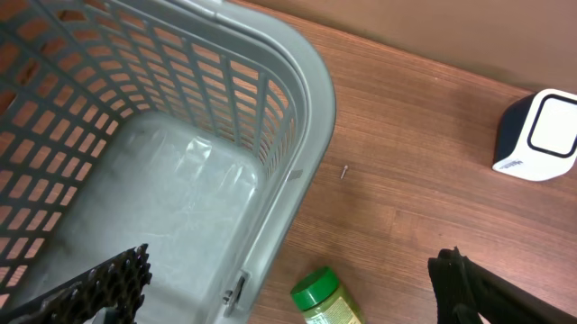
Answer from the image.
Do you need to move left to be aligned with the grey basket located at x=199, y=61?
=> Yes.
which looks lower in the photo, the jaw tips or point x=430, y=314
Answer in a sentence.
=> Point x=430, y=314 is lower in the photo.
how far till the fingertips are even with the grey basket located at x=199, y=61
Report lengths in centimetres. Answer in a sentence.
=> Along the tool axis, the grey basket located at x=199, y=61 sits beyond the tool tip by 20.1 cm.
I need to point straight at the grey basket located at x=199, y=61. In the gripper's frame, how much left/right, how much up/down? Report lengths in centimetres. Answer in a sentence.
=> Aligning the claw with the grey basket located at x=199, y=61 in the end effector's frame takes 7.9 cm left and 3.9 cm up.
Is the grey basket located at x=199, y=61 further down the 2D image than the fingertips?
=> No.
